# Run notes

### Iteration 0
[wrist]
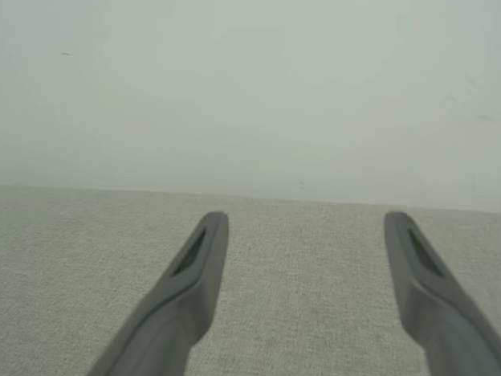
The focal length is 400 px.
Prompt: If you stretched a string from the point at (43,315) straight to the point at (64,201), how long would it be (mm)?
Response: Approx. 235 mm

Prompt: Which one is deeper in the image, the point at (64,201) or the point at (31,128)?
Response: The point at (31,128)

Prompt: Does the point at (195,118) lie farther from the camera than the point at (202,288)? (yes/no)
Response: Yes


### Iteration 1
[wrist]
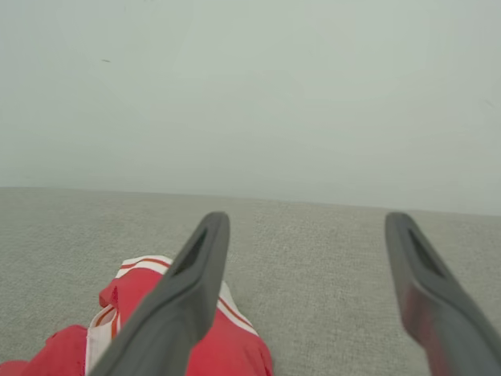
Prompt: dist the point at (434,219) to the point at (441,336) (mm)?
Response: Approx. 396 mm

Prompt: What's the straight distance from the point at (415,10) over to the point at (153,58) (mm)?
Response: Approx. 399 mm

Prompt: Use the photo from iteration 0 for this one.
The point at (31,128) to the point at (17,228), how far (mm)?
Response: Approx. 336 mm

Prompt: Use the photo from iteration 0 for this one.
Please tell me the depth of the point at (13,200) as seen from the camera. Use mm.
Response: Approx. 562 mm

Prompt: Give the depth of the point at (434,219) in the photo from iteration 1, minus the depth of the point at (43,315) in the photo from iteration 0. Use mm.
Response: 90 mm

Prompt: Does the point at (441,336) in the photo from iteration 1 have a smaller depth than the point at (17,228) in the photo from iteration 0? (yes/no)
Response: Yes

